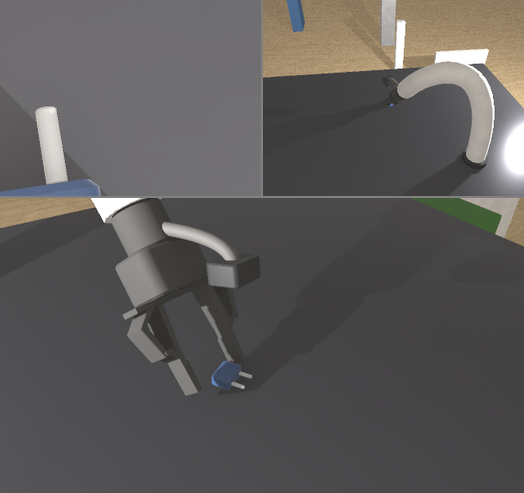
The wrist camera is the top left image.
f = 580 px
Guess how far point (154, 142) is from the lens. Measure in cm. 13.2
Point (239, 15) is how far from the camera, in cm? 14.5
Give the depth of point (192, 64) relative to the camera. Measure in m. 0.139
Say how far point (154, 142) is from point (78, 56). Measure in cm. 2.6
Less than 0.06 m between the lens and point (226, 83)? Nope
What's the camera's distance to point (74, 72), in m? 0.130
